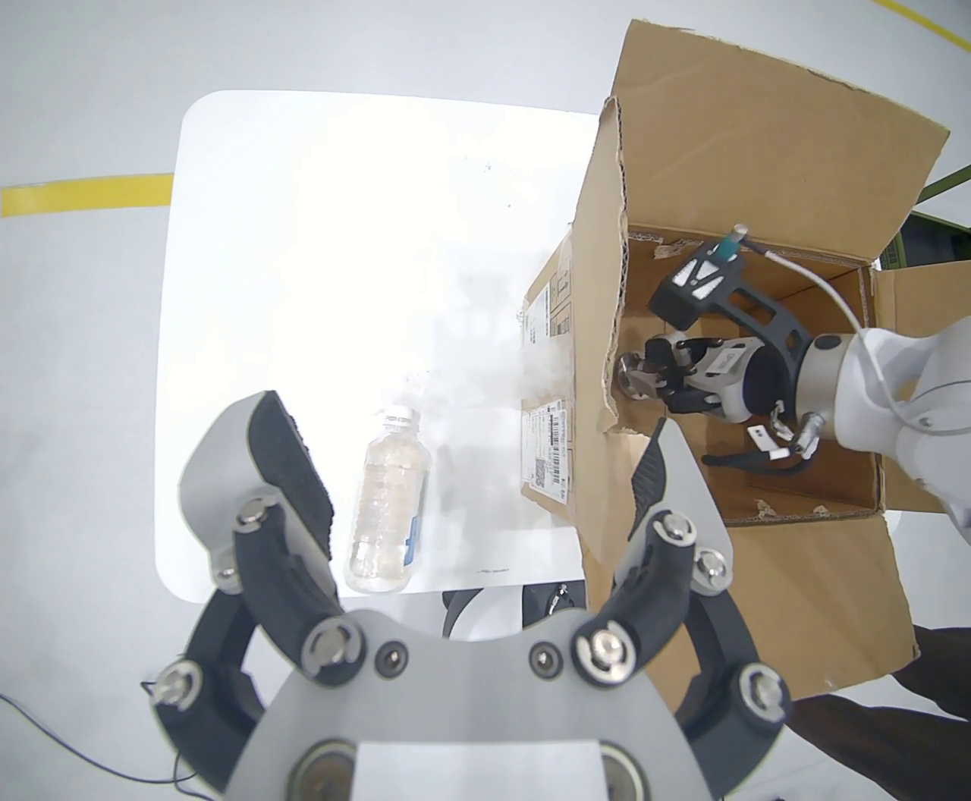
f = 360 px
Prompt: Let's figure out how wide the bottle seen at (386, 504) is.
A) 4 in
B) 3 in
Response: B

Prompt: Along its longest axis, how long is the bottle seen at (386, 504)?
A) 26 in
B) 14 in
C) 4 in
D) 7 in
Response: D

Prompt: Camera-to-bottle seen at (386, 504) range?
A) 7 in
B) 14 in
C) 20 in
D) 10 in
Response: B

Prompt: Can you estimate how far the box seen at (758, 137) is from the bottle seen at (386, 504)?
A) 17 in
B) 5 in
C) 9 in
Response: A

